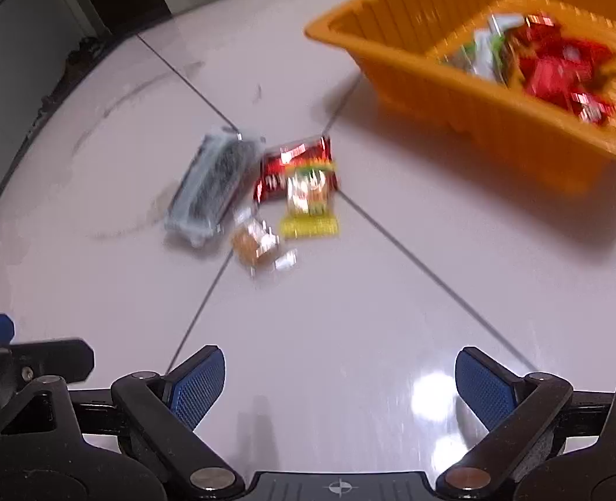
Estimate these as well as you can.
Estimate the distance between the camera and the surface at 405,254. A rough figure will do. approx. 0.22 m
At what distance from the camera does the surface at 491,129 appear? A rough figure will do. approx. 0.22 m
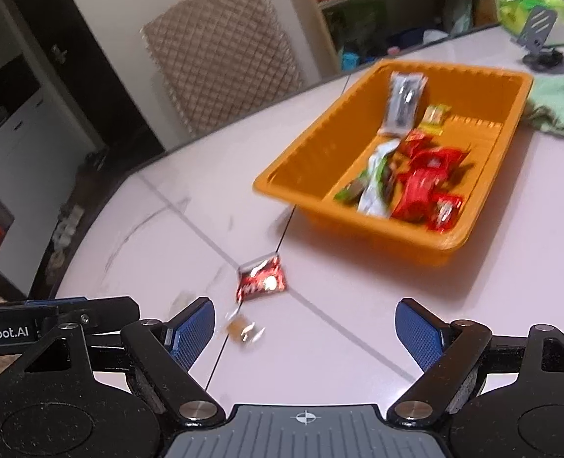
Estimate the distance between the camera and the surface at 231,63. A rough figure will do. approx. 1.11 m
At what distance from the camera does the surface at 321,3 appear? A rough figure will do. approx. 0.87 m
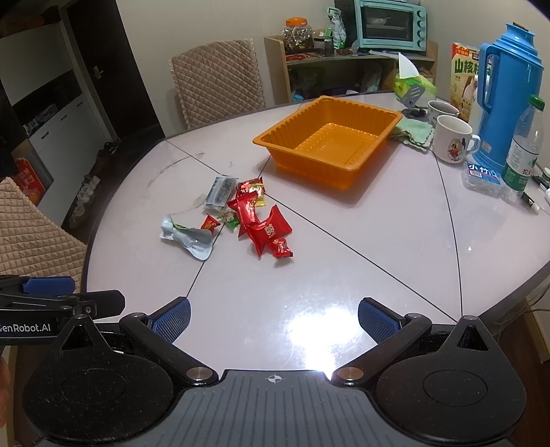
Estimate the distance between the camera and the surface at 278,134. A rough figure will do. approx. 0.50 m
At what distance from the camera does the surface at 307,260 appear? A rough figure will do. approx. 0.36 m
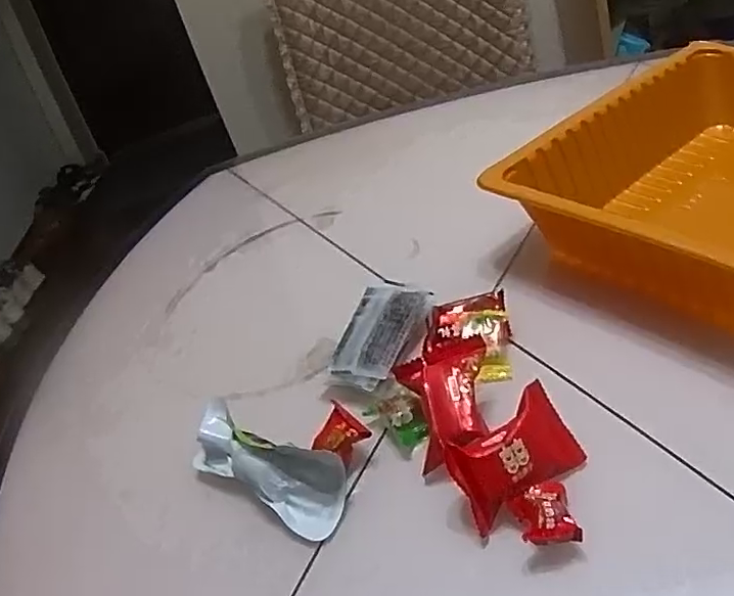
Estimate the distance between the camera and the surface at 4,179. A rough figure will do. approx. 2.76 m
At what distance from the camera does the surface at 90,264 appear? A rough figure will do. approx. 2.53 m
